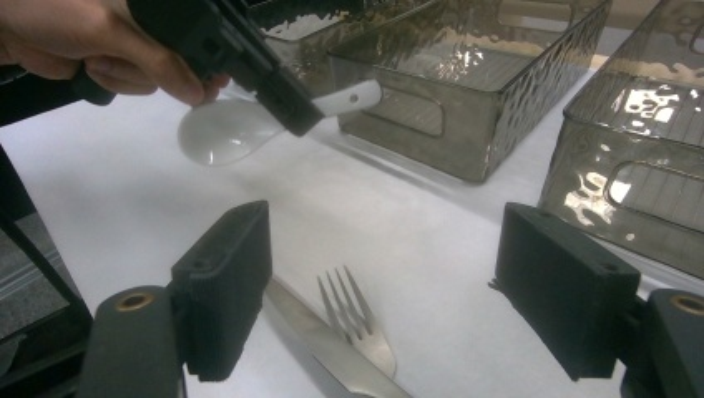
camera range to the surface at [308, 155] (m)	0.327
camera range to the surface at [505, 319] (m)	0.194
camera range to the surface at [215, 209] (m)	0.284
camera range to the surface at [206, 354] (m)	0.068
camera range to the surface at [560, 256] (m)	0.075
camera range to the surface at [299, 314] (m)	0.196
